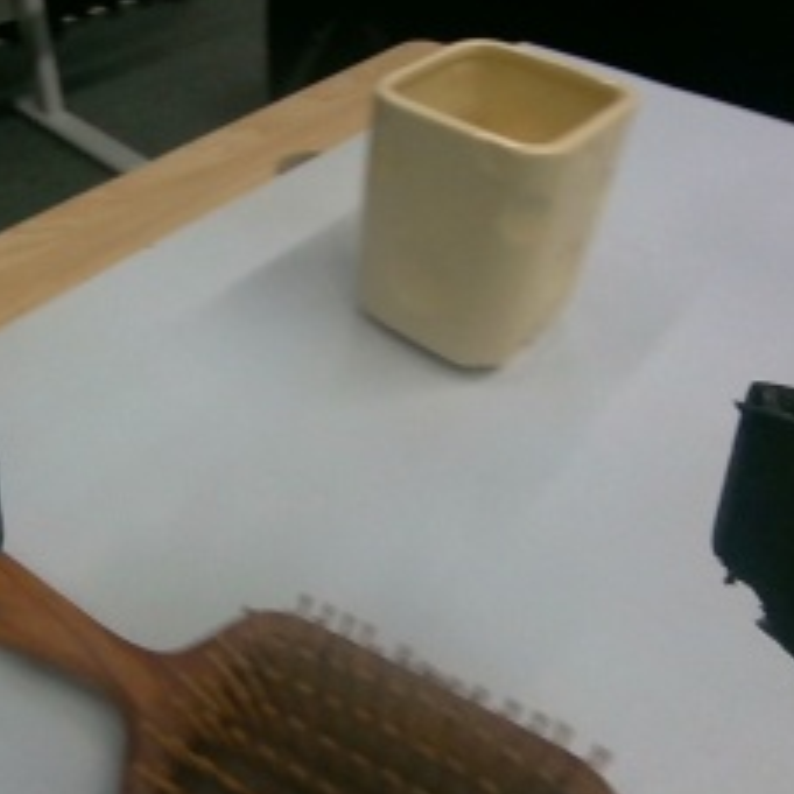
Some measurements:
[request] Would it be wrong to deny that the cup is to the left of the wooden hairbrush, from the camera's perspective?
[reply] no
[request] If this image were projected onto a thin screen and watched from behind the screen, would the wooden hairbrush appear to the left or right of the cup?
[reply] right
